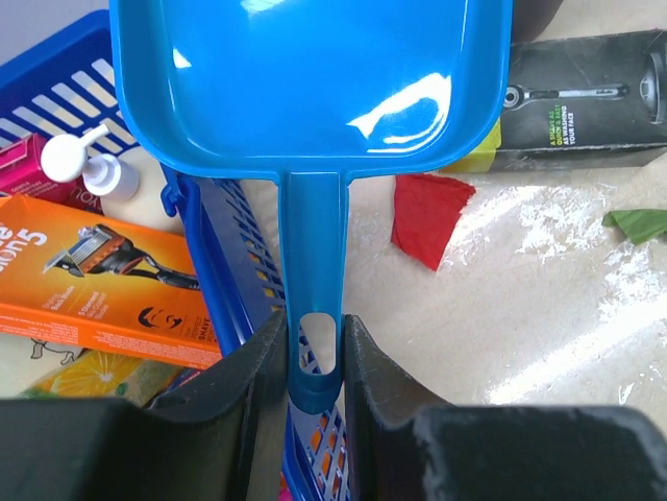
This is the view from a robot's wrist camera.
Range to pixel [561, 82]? 33.4 centimeters
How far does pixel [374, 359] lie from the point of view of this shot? 9.8 centimeters
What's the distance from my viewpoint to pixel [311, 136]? 13.6 centimeters
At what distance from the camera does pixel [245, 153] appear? 13.7 centimeters
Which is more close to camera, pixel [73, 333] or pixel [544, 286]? pixel [73, 333]
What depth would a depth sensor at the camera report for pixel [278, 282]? 39.2 centimeters
